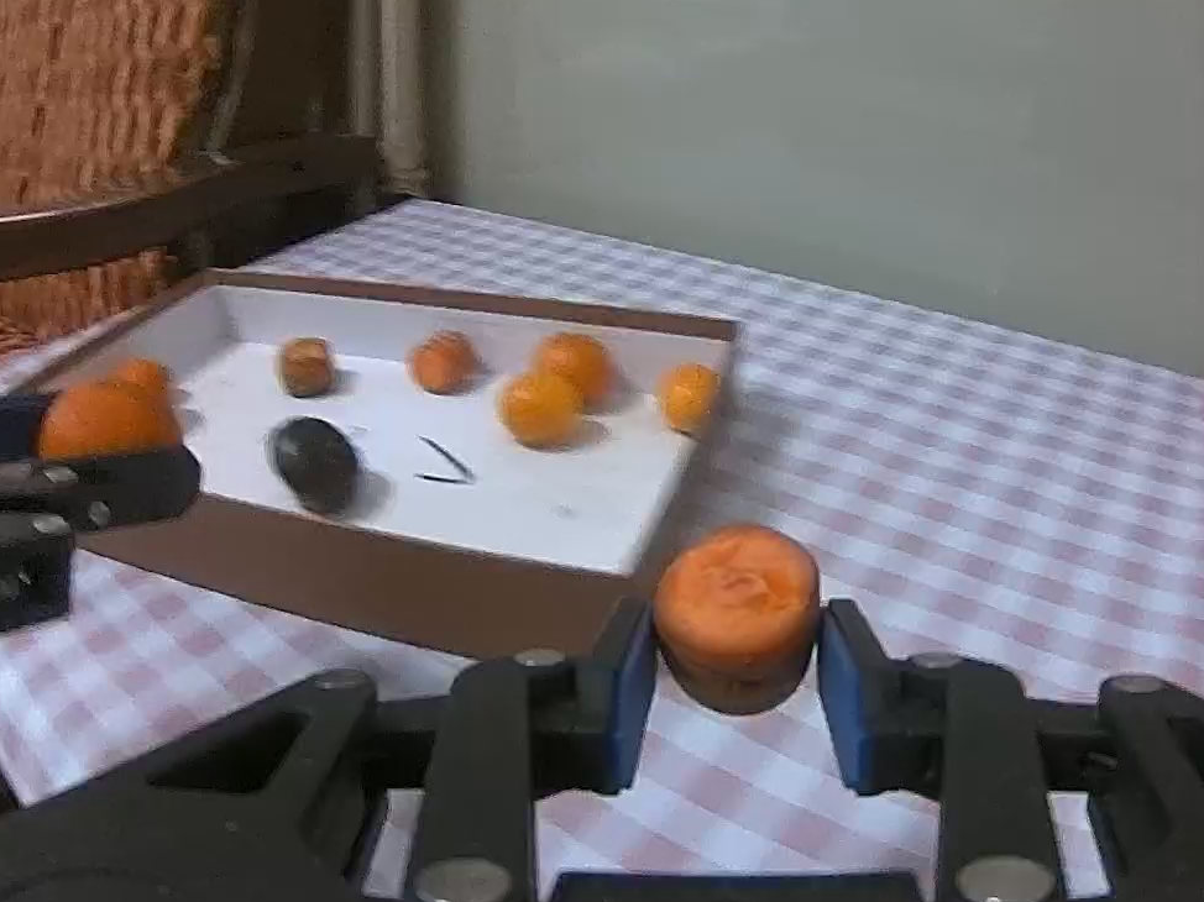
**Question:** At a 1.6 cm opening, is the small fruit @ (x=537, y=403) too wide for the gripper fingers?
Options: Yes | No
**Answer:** Yes

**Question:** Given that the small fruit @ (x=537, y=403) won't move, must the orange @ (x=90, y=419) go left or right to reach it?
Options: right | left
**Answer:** right

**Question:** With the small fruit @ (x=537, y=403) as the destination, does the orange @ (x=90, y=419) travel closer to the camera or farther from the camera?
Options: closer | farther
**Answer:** farther

